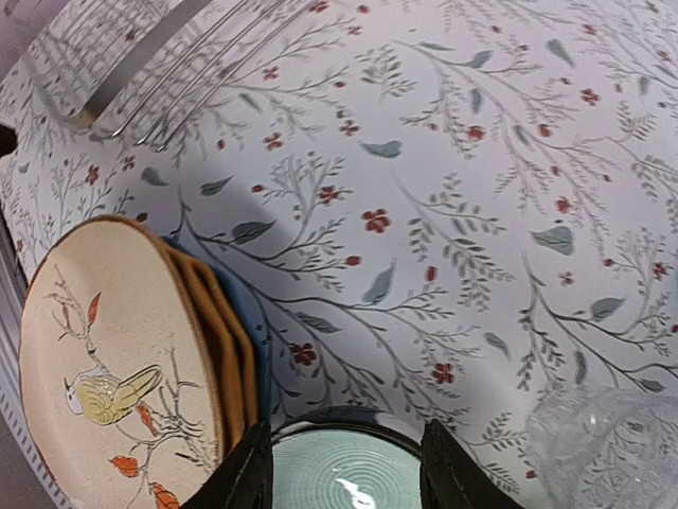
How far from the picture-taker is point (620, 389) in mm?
187

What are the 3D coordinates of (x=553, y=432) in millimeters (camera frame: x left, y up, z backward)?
(-141, -119, -191)

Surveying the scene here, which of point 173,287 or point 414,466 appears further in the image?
point 173,287

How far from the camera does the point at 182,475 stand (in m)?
0.15

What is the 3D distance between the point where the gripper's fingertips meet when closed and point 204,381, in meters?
0.08

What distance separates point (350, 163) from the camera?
0.23 meters

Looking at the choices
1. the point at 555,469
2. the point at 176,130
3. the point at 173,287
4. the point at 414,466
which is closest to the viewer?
the point at 414,466

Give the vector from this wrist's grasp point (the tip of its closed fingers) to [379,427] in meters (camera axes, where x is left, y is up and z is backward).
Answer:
(-0.016, -0.026, -0.054)

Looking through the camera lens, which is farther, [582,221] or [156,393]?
[582,221]

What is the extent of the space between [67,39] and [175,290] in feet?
1.41

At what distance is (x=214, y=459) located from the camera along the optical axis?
0.456ft

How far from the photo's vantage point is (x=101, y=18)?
0.31 metres

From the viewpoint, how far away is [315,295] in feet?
0.74

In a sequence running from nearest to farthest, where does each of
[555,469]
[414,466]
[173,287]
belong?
1. [414,466]
2. [173,287]
3. [555,469]

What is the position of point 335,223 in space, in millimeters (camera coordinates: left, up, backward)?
(3, 19, -231)

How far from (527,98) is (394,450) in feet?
0.80

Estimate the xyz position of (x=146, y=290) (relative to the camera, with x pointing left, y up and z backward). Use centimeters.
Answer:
(10.6, -2.0, -17.8)

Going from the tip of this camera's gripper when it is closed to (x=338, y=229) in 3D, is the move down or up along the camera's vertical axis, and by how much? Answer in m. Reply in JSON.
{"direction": "up", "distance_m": 0.067}

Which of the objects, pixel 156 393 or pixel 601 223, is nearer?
pixel 156 393

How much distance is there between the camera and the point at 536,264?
209 mm

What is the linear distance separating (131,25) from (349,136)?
0.959ft

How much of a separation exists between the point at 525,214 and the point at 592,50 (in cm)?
17.6

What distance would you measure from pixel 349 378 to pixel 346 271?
0.07m

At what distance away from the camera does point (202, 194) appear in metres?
0.25

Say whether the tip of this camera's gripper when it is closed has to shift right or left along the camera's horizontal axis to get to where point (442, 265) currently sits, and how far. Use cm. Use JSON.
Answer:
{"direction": "right", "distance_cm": 6.2}

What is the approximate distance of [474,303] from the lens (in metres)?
0.21

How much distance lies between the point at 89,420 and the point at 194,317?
12.9cm
